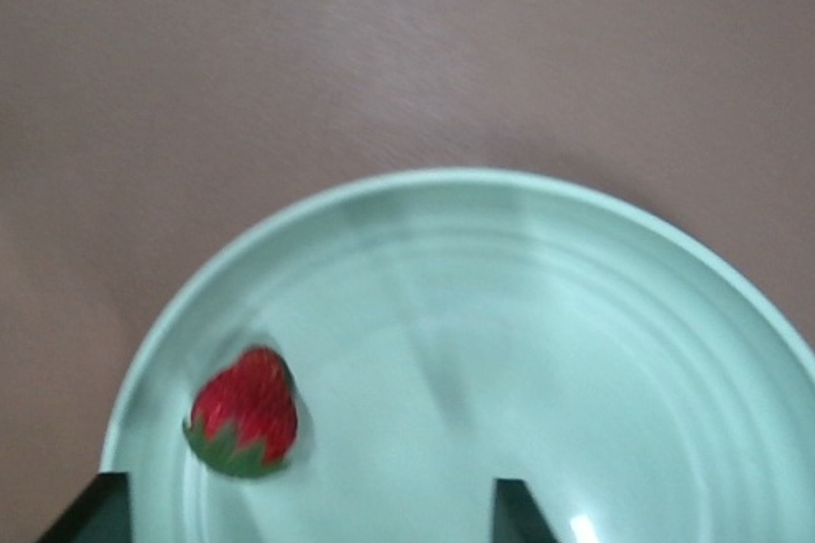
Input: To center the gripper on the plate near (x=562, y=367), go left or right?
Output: right
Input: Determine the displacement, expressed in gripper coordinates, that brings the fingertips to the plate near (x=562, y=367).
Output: 6.9 cm right / 3.5 cm up / 1.7 cm forward
